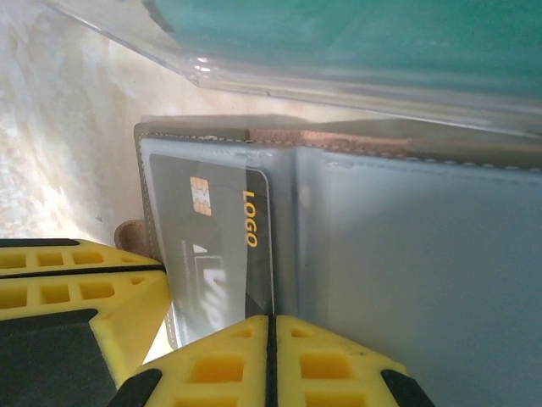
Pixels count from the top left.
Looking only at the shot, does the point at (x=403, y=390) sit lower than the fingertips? Yes
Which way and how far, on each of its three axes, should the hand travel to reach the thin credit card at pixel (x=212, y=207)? Left 0.018 m / up 0.030 m / forward 0.019 m
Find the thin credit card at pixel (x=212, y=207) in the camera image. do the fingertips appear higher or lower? Lower
